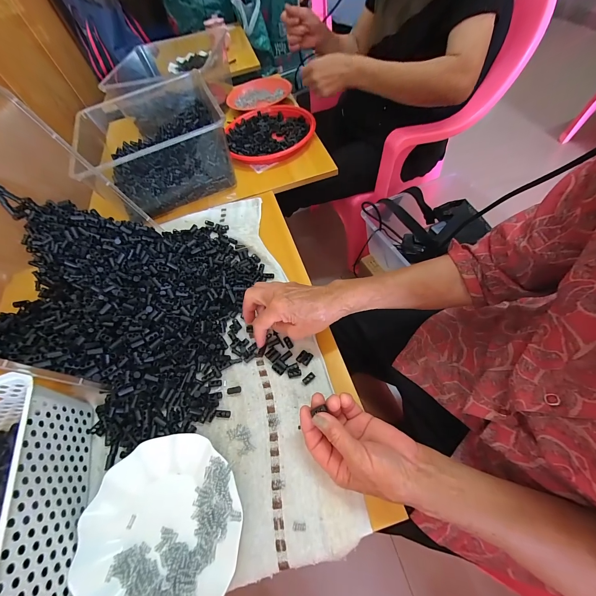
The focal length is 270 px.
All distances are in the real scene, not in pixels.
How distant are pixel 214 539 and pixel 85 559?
14.5 centimetres

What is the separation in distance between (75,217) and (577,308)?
65.6cm

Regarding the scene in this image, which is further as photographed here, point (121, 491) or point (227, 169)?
point (227, 169)

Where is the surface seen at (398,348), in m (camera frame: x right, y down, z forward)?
(0.191, 0.096, 0.515)

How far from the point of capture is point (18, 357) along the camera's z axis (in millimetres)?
334

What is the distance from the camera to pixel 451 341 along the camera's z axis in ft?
1.491

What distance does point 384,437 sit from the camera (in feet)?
0.961

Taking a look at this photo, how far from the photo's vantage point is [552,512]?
26.3 centimetres

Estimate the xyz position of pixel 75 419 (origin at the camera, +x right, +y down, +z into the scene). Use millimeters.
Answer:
(-292, 158, 354)

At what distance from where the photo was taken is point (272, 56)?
1.381 meters

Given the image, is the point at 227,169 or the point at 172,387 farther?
the point at 227,169

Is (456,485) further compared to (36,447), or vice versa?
(36,447)

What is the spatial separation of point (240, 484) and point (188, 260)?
1.143 ft

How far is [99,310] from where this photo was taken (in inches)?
15.49

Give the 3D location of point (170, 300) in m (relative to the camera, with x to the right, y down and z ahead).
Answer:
(-0.202, 0.004, 0.427)

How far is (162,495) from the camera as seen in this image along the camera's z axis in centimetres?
32.7

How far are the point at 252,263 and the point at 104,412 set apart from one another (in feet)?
1.013

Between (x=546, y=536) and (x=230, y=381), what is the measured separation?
1.212ft

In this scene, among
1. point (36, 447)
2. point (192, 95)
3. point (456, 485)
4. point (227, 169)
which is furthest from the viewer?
point (192, 95)

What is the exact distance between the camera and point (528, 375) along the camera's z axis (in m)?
0.288

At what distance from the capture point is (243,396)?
1.236 ft

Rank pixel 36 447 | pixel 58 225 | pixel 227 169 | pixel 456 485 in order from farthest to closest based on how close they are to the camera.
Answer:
pixel 227 169
pixel 58 225
pixel 36 447
pixel 456 485

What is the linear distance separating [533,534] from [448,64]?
0.741 m
